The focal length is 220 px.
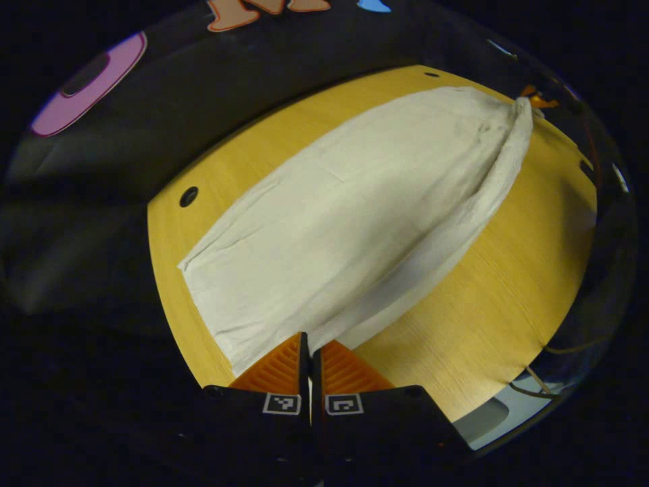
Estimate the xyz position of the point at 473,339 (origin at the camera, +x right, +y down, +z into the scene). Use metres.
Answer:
(0.134, 0.095, 0.140)

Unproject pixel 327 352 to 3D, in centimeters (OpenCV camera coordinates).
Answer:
(0.3, 7.0, 10.9)

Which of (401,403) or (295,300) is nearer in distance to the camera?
(401,403)

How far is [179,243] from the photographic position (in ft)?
0.895

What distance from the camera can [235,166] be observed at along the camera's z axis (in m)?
0.298

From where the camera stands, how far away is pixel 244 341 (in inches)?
7.35

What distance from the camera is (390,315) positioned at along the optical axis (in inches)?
6.64

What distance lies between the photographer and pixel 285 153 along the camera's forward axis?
10.79 inches

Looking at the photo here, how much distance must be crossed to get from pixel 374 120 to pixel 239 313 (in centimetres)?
33.2

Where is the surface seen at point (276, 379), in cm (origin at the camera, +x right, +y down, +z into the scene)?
(-2.1, 7.1, 7.9)

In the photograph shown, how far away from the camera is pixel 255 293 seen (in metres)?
0.206

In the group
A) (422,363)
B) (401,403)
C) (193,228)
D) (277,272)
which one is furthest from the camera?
(193,228)

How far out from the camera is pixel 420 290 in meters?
0.170

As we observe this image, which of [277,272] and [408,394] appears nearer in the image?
[408,394]

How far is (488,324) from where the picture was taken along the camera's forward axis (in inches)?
5.54

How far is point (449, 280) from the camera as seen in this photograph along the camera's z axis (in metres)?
0.167

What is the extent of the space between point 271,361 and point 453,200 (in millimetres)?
218

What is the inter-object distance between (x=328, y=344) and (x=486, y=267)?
6.33 inches

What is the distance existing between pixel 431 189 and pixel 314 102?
0.294 m

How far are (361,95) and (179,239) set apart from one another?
1.360 ft

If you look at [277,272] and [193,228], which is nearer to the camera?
[277,272]

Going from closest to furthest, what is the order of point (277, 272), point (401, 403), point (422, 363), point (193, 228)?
point (401, 403) < point (422, 363) < point (277, 272) < point (193, 228)

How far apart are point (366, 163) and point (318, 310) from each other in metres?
0.186
